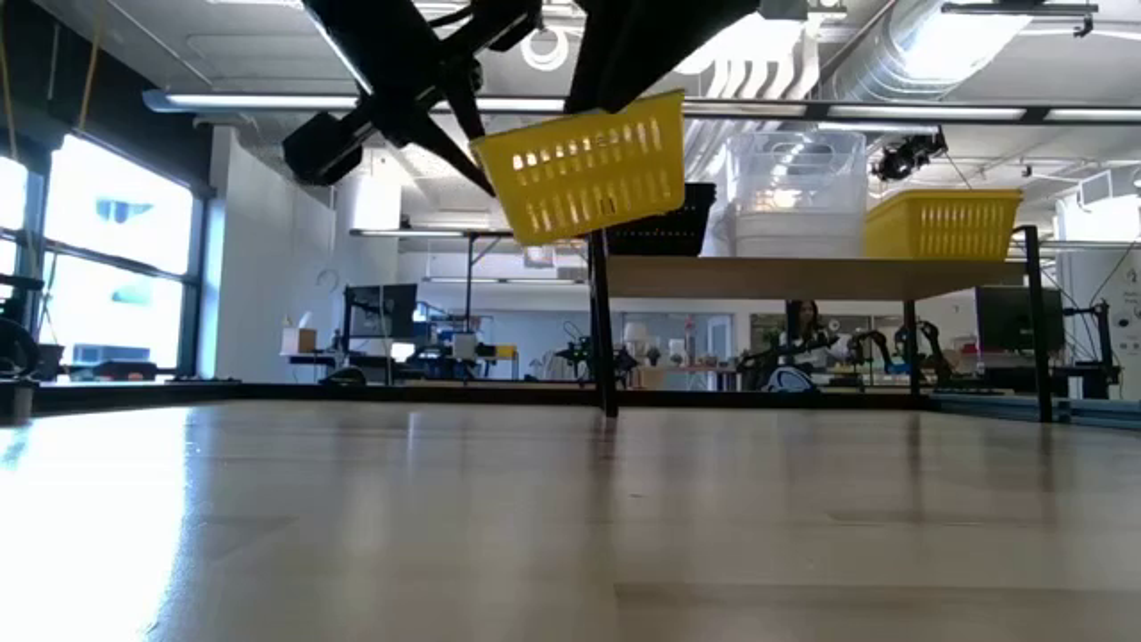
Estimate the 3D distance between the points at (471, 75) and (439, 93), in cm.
10.3
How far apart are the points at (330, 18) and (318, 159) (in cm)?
8.2
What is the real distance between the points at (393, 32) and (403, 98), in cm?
3.7
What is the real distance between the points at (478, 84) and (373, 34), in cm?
7.4
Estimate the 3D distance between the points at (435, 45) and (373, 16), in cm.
3.8
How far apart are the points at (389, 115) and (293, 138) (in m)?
0.059
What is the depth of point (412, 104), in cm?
36.3
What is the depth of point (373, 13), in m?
0.343
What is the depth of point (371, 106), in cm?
35.5
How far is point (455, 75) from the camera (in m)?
0.367
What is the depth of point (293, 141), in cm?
35.0
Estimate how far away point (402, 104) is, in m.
0.360
